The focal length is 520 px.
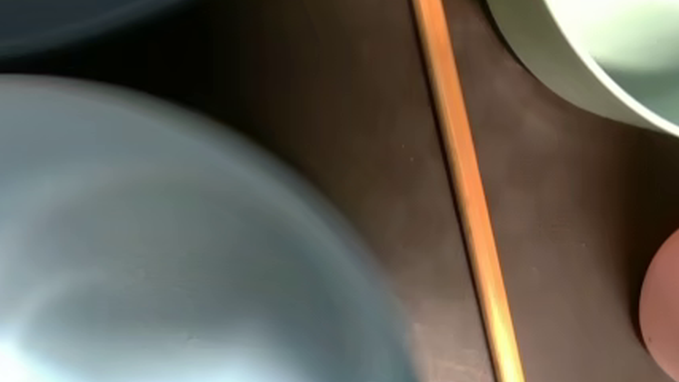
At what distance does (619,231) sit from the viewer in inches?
5.95

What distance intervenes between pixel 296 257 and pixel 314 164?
0.081ft

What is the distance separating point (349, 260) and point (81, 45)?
83mm

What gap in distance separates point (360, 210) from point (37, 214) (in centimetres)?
7.4

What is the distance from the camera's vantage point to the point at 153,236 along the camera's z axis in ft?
0.432

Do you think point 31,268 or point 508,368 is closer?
point 31,268

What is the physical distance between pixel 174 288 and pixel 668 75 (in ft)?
0.491

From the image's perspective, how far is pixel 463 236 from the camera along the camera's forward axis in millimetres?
146

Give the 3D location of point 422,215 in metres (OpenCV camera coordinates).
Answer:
(0.024, 0.007, 0.144)

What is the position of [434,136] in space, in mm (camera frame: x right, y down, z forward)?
(27, -15, 144)

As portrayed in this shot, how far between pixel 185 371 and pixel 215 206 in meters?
0.044

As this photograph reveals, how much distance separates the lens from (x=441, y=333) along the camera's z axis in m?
0.146

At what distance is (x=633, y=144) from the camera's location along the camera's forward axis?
0.151 meters

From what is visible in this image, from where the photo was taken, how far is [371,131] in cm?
14.2

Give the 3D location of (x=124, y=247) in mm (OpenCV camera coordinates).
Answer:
(-51, 14, 131)

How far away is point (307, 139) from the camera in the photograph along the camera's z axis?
14.0 cm

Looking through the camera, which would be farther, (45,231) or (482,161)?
(482,161)

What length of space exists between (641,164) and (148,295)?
146 mm

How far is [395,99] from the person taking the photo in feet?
0.467

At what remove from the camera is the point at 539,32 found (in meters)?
0.109
